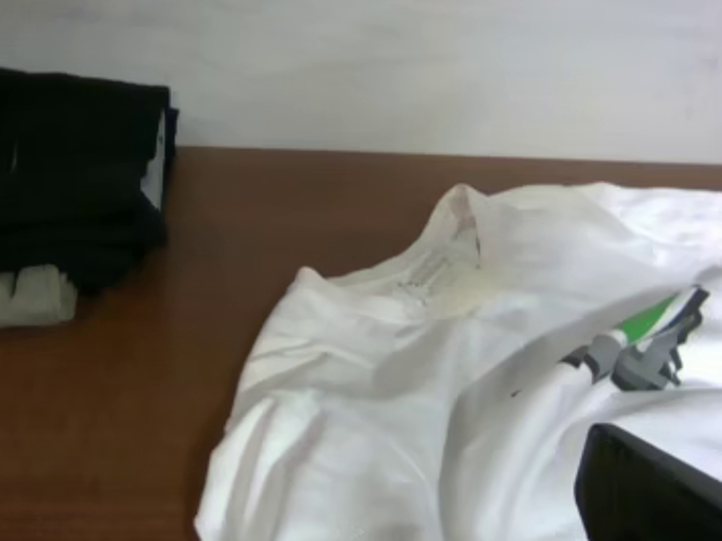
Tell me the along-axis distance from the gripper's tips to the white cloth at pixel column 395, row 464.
about 153mm
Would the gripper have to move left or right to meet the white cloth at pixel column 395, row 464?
right
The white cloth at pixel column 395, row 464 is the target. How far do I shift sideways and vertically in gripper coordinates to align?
60mm right, 155mm down
